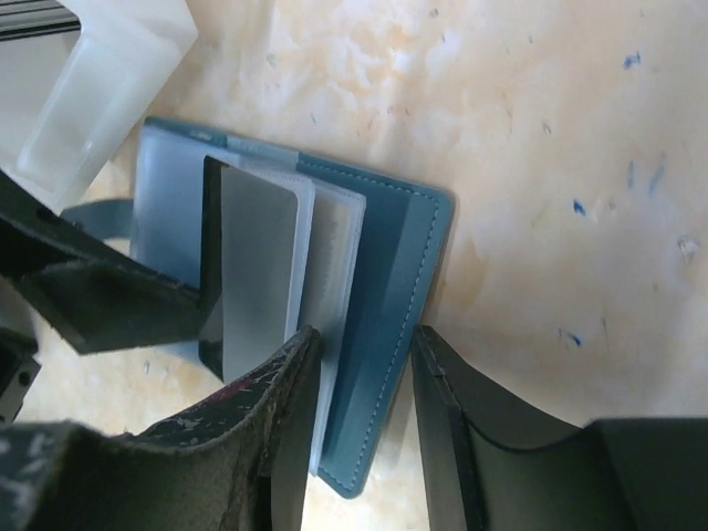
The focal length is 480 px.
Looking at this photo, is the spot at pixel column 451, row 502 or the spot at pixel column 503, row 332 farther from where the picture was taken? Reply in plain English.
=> The spot at pixel column 503, row 332.
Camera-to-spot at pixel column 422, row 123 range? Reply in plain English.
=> Close to 14.3 cm.
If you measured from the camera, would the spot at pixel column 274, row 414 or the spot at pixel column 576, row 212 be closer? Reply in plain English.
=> Pretty sure it's the spot at pixel column 274, row 414.
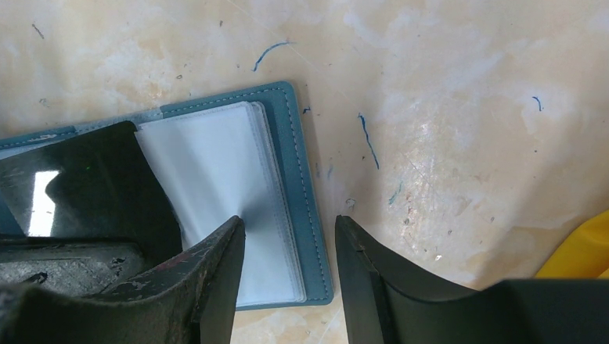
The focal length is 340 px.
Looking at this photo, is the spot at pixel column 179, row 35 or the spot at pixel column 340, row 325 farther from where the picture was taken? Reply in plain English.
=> The spot at pixel column 340, row 325.
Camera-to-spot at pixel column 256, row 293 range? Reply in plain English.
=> Close to 16.4 cm.
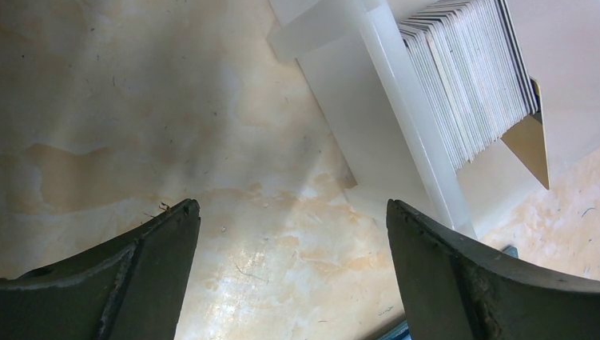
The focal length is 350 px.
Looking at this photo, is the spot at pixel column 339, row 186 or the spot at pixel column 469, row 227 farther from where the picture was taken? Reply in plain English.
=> The spot at pixel column 339, row 186.
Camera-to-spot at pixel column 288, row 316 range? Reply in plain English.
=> Close to 19.4 cm.
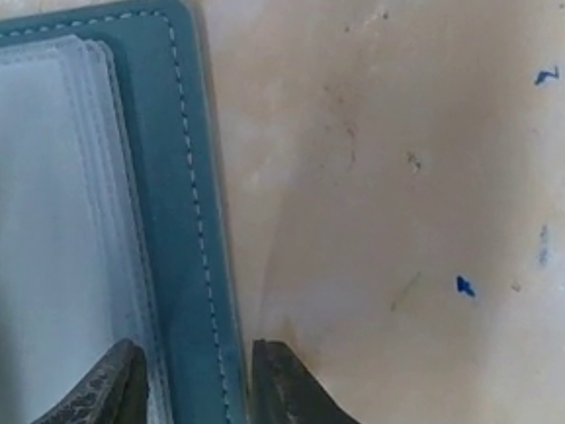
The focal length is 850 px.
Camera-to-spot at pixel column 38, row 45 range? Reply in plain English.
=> Close to 14.6 cm.
